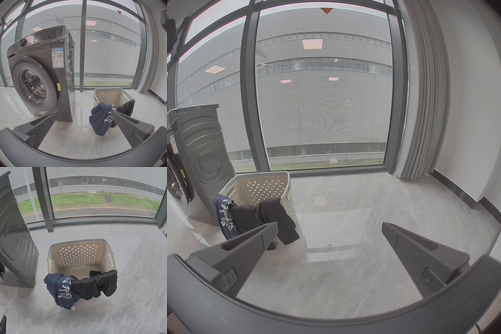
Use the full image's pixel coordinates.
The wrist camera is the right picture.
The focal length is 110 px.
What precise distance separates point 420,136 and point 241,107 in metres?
1.813

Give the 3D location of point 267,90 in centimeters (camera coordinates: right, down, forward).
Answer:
(-62.7, -74.1, 86.2)

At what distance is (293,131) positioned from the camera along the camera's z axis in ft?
3.579

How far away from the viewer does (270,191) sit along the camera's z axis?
65.3 cm

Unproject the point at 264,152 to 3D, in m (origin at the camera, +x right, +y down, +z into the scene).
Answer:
(-0.766, -0.160, 1.104)

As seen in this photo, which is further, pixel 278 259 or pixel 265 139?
pixel 265 139

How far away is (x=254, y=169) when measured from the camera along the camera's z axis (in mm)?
1181

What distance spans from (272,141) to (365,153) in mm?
1068

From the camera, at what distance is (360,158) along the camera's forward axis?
53.14 inches

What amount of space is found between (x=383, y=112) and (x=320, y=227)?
126.4cm

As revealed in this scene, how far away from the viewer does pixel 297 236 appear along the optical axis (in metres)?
0.461

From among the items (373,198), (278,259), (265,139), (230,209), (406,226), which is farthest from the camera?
(265,139)

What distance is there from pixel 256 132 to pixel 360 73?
3.891ft

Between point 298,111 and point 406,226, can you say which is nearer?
point 406,226

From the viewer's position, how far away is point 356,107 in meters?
1.076

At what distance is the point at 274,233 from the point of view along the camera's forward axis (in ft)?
0.312

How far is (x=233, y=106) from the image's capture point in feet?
2.687
